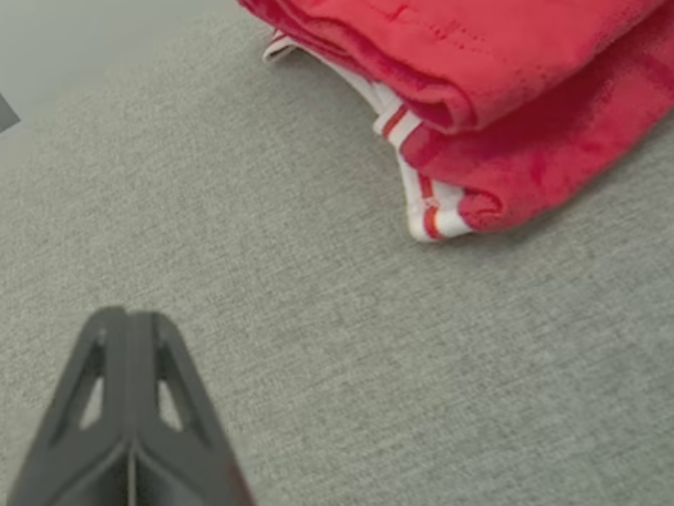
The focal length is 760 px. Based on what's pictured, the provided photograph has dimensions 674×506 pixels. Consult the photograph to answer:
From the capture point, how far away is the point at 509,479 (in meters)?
0.175

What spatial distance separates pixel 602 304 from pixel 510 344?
0.022 metres

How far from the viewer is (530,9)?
20.8cm

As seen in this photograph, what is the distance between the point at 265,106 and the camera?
0.991 feet

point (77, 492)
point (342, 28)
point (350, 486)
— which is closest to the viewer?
point (77, 492)

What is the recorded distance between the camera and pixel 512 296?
0.205m

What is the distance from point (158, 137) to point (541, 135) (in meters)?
0.162

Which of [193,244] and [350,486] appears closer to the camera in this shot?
[350,486]

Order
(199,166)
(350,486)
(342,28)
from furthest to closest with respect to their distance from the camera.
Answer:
(199,166)
(342,28)
(350,486)

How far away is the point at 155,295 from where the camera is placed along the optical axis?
244 mm

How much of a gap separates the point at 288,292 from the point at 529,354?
67mm

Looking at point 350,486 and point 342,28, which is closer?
point 350,486

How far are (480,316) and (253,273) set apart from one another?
0.224ft

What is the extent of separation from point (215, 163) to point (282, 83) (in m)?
0.047

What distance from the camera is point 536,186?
0.209 m

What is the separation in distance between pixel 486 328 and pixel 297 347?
47mm

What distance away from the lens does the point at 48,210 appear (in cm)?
30.8

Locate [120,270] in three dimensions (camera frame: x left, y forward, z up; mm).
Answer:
(74, 260, -6)

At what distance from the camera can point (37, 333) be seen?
25.2 cm

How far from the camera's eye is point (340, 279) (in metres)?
0.225

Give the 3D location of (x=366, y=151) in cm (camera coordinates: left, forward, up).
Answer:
(-0.9, 26.0, 3.3)

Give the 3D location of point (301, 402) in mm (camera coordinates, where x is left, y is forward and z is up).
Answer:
(9, 200, -39)

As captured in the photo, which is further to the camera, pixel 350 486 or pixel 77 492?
pixel 350 486
